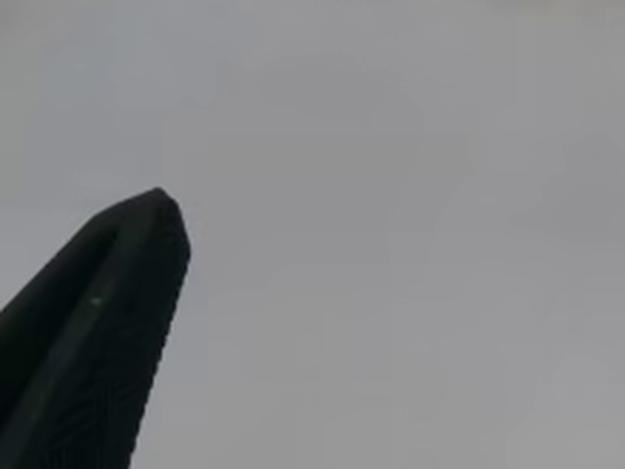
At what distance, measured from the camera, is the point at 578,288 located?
0.306 m

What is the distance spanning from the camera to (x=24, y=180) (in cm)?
35.5

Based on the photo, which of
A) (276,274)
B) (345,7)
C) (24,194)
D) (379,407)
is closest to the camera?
(379,407)

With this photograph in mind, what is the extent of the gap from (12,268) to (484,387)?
0.159 meters

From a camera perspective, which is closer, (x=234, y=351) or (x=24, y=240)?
(x=234, y=351)

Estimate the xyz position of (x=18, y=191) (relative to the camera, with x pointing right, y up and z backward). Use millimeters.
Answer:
(-102, 15, -351)

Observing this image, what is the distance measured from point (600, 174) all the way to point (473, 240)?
0.066m

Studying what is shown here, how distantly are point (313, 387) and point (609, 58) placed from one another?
0.229 m

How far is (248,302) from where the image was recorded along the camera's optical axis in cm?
30.6

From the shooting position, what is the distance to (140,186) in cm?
35.2

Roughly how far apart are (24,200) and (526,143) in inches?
7.42

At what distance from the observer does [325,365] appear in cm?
28.5

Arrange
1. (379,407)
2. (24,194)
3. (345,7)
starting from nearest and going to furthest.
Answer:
(379,407), (24,194), (345,7)

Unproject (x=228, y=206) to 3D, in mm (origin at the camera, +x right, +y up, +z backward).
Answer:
(-28, 10, -343)

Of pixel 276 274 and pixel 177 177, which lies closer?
pixel 276 274

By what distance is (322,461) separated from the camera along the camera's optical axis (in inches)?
10.22

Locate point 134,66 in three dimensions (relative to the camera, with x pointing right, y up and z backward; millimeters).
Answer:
(-72, 70, -411)

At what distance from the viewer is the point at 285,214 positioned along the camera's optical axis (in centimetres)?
33.8

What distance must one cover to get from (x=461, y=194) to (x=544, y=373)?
0.290 feet

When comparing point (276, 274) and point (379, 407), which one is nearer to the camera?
point (379, 407)

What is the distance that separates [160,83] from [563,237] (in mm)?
181

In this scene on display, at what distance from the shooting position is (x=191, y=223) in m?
0.335

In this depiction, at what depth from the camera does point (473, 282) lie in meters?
0.309
